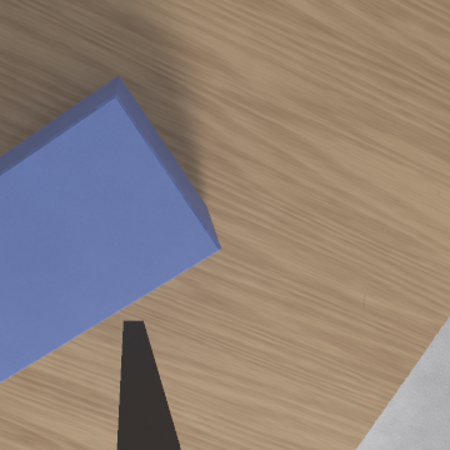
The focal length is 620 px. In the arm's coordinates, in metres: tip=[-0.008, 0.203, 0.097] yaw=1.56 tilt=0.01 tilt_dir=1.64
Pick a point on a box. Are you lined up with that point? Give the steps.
Box: at (56, 234)
Where the gripper would land: (40, 251)
Gap right in the picture ~ 0.006 m
Gap up in the picture ~ 0.006 m
Picture right, in the arm's axes = (cos(yaw), sin(yaw)) = (cos(1.56), sin(1.56)) = (0.011, 1.000)
Picture up, in the arm's axes = (-sin(yaw), cos(yaw)) = (-1.000, 0.011)
Move = gap right * picture right + gap up * picture up = 0.006 * (0.011, 1.000) + 0.006 * (-1.000, 0.011) = (-0.006, 0.006) m
New position = tip + move = (-0.008, 0.203) + (-0.006, 0.006) = (-0.014, 0.209) m
Distance to move = sqrt((-0.006)**2 + 0.006**2) = 0.008 m
Lined up (within 0.02 m)? 0.008 < 0.02, so yes
